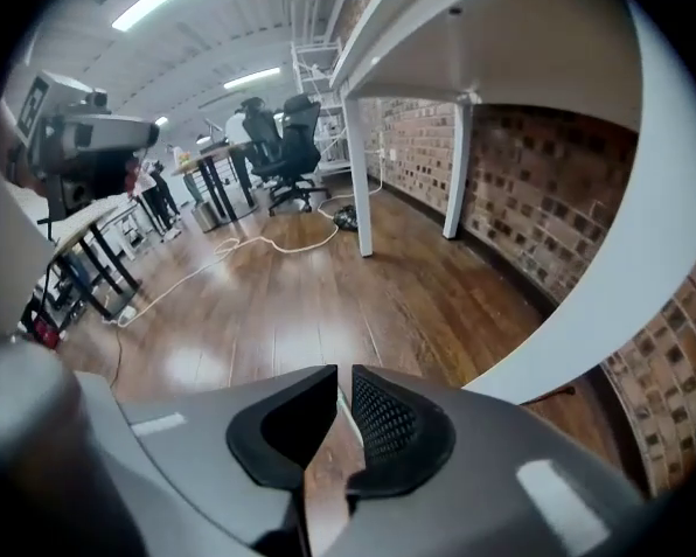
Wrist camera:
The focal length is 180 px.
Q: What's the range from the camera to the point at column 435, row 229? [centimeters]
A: approximately 101.9 centimeters
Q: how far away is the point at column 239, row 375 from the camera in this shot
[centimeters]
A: approximately 48.6 centimeters
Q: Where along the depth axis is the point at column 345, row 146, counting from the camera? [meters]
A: approximately 2.633 meters
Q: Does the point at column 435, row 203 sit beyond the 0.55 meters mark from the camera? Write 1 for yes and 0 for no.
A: 1
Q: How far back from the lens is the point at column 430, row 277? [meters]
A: approximately 0.721 meters
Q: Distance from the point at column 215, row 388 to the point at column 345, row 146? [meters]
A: approximately 3.456 meters
